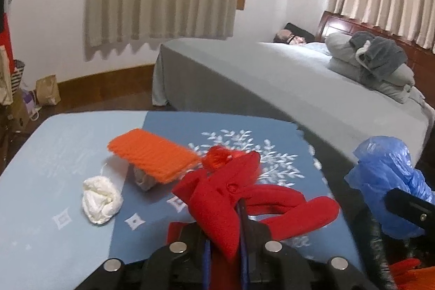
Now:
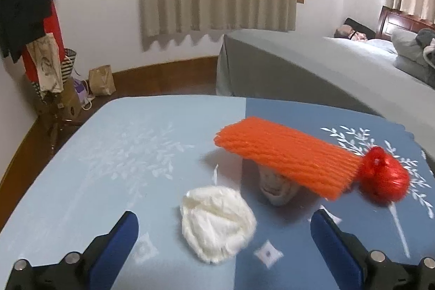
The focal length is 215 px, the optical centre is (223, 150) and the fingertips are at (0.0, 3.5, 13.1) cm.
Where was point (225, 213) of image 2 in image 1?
[99, 191]
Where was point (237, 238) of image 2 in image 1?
[108, 206]
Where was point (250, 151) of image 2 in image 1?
[124, 153]
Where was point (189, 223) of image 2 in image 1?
[84, 199]
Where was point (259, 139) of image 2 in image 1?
[130, 145]
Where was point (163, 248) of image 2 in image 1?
[74, 218]
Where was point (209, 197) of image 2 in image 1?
[92, 182]
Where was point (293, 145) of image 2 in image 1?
[150, 148]
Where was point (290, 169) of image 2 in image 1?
[141, 164]
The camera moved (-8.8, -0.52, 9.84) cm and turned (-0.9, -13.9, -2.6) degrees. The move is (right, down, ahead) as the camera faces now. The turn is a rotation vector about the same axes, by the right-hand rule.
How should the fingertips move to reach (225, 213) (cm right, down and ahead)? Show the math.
In image 1: (99, 191)
Lens distortion: too large to triangulate
Estimated depth ≈ 14.1 cm
Right of the camera ≈ 0.1 cm
Down from the camera ≈ 4.3 cm
From the fingertips = (right, down, depth) - fingertips = (0.1, 4.3, 14.1) - (0.0, 3.5, 13.1) = (0.1, 0.8, 1.0) cm
Is that point where the fingertips would close? maybe
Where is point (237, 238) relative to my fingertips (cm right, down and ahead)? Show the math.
In image 1: (108, 206)
Lens distortion: too large to triangulate
Estimated depth ≈ 13.9 cm
Right of the camera ≈ 0.9 cm
Down from the camera ≈ 6.1 cm
From the fingertips = (right, down, depth) - fingertips = (0.9, 6.1, 13.9) - (0.0, 3.5, 13.1) = (0.9, 2.6, 0.8) cm
Is that point where the fingertips would close? no
